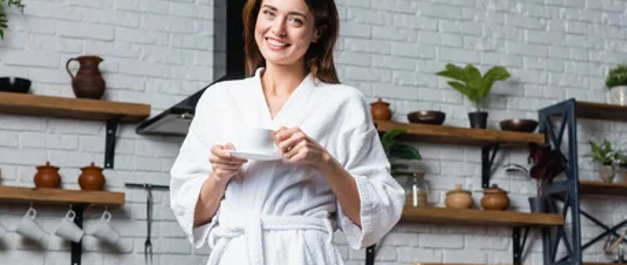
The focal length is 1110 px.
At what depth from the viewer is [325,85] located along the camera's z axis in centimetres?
202

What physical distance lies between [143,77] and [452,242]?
1729 millimetres

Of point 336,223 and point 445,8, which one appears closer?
point 336,223

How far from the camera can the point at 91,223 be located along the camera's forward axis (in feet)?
15.9

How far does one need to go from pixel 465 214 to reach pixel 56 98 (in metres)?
1.99

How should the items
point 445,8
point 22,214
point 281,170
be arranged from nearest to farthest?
point 281,170 < point 22,214 < point 445,8

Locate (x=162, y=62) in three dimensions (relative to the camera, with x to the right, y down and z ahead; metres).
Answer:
(-0.69, -0.32, 5.07)

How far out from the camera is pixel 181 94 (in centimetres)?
509

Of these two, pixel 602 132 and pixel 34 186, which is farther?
pixel 602 132

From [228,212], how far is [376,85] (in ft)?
11.9

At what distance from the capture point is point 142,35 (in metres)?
5.07

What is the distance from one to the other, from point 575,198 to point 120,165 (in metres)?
2.21

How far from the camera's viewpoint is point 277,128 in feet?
6.43

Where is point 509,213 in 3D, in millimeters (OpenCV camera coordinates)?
(952, 393, 5413)

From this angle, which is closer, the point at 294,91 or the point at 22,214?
the point at 294,91

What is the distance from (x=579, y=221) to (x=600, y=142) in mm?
703

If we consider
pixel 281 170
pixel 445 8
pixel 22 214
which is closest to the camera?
pixel 281 170

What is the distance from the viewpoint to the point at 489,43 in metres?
5.80

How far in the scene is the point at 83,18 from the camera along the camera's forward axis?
196 inches

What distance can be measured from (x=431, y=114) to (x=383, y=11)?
60 cm

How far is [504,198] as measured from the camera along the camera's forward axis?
5.48m

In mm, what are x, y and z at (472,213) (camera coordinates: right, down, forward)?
(762, 388, 5341)

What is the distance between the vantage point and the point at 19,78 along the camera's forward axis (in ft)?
15.3
